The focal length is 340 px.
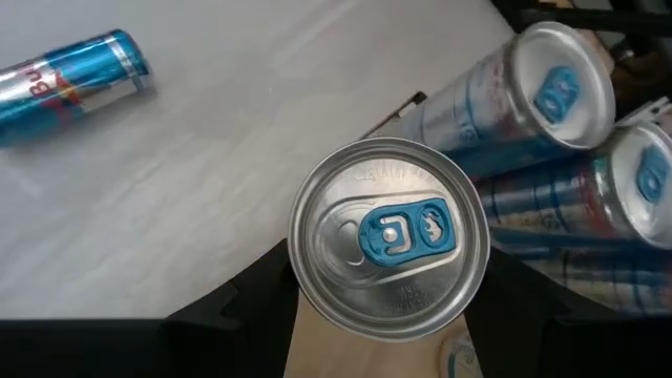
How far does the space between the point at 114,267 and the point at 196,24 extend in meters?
0.259

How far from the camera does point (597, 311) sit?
6.2cm

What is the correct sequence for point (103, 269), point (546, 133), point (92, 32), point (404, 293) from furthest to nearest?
point (92, 32)
point (103, 269)
point (546, 133)
point (404, 293)

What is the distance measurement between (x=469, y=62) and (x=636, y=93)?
262 millimetres

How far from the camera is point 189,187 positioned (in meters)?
0.331

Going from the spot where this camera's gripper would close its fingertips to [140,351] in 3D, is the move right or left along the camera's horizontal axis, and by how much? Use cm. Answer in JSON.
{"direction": "left", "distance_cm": 3.2}

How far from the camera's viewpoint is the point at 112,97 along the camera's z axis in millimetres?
294

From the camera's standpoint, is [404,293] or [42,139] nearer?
[404,293]

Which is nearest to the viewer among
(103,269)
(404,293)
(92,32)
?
(404,293)

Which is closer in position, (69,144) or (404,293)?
(404,293)

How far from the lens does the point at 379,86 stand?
43.7 cm

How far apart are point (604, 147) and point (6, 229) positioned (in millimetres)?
404

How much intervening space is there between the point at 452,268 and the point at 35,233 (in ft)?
1.124

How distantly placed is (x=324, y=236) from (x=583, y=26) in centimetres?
60.1

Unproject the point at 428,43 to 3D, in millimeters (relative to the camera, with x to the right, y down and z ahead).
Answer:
(128, -212, 482)

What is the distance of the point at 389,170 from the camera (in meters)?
0.090

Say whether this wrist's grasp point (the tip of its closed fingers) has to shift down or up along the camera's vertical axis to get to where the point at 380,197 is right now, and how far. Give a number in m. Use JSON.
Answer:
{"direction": "up", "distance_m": 0.018}

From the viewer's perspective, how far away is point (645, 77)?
563 mm

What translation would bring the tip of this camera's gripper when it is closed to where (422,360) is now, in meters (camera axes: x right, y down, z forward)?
(0.047, 0.096, 0.122)

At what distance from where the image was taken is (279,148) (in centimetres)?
37.2

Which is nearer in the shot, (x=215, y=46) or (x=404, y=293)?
(x=404, y=293)

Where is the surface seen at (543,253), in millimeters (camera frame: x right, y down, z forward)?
(125, 37, 206)

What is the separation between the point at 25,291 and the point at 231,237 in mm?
164

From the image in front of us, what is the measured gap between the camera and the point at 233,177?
0.348 m

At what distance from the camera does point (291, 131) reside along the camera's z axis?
381 mm

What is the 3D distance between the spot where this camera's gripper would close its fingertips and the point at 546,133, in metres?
0.078

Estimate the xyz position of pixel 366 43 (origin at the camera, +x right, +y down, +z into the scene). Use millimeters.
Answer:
(37, -194, 442)
